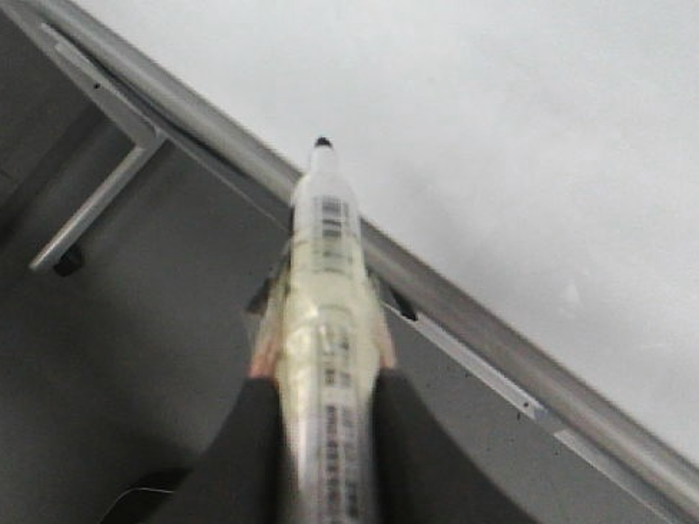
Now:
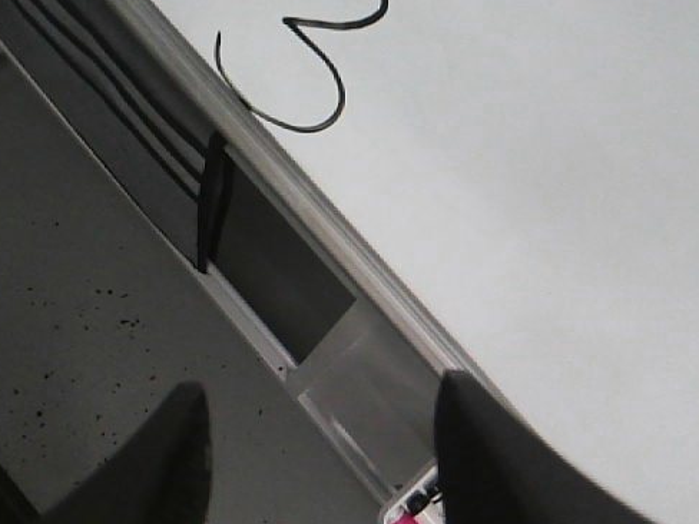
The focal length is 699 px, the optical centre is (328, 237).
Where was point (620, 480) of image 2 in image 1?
out of view
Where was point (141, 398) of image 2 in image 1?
hidden
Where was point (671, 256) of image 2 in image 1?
out of view
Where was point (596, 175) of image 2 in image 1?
out of view
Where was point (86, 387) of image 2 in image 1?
hidden
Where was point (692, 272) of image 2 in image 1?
out of view
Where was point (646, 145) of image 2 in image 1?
out of view
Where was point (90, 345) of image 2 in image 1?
hidden
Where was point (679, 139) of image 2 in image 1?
out of view
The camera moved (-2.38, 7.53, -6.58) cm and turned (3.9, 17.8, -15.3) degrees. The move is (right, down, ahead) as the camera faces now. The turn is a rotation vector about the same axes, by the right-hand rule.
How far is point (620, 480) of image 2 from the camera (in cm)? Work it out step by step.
In image 1: out of view, so can't triangulate
Depth by eye ≈ 30.4 cm
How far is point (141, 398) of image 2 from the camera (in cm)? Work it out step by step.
In image 1: hidden, so can't triangulate
Depth by eye ≈ 108.1 cm
